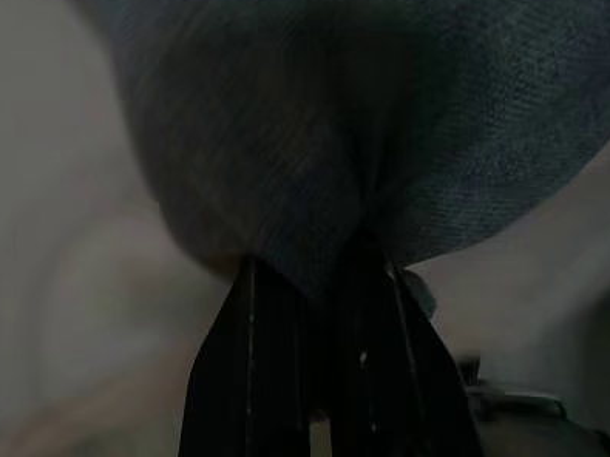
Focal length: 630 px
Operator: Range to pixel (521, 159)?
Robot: Depth: 93 millimeters.
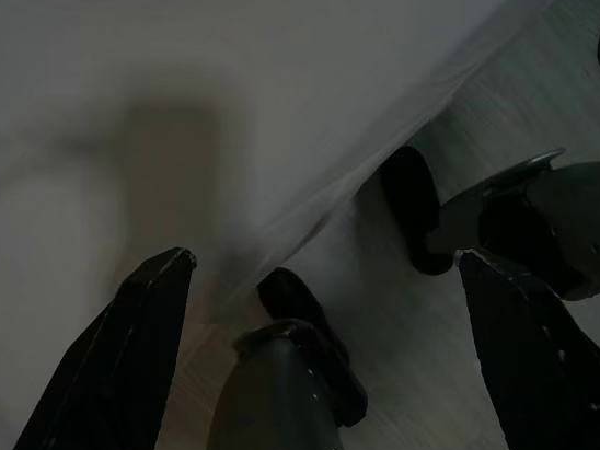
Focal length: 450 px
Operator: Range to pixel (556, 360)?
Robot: Depth: 73 millimeters.
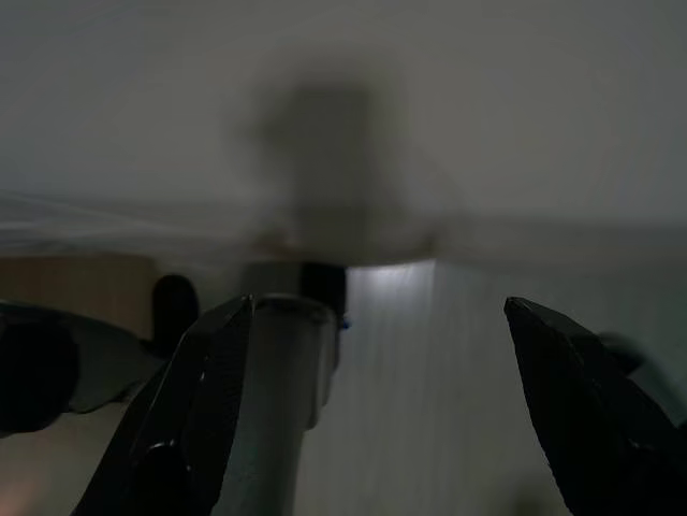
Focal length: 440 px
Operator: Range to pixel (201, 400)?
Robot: Depth: 74 millimeters.
